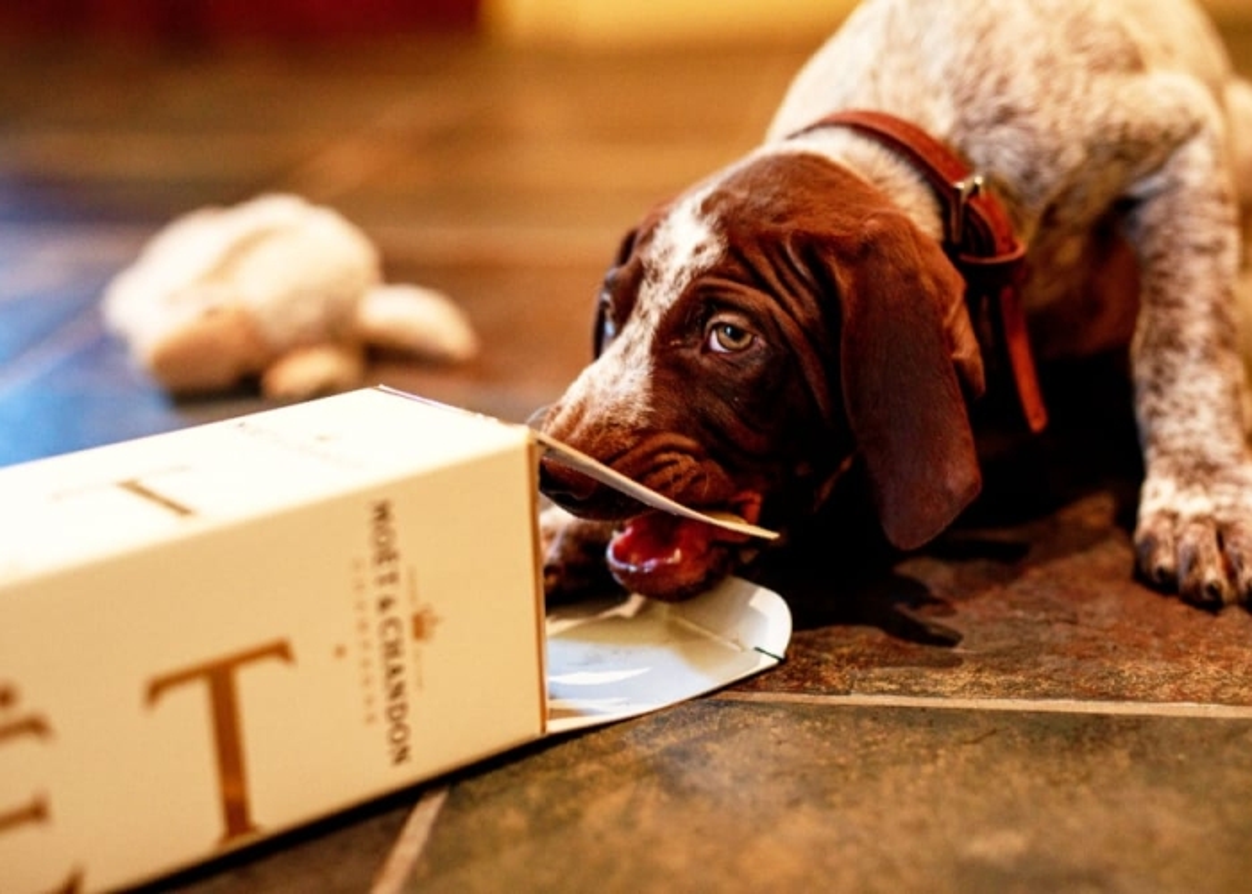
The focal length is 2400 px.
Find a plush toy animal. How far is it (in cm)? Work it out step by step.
Pixel: (272, 303)
Edges: (104, 295), (465, 320)
Size in pixels = √((465 - 104)² + (320 - 295)²) = 362 px
Physical size ≈ 17.6 cm
Distance = focal length × physical size / size in pixels = 2400 × 17.6 / 362 = 116.7 cm
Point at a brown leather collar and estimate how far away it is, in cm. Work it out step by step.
Pixel: (968, 238)
Edges: (882, 113), (1047, 421)
Size in pixels = √((1047 - 882)² + (421 - 113)²) = 349 px
Physical size ≈ 13.0 cm
Distance = focal length × physical size / size in pixels = 2400 × 13.0 / 349 = 89.4 cm
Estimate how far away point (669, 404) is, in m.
0.831
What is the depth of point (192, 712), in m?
0.681
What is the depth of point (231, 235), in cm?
117.9
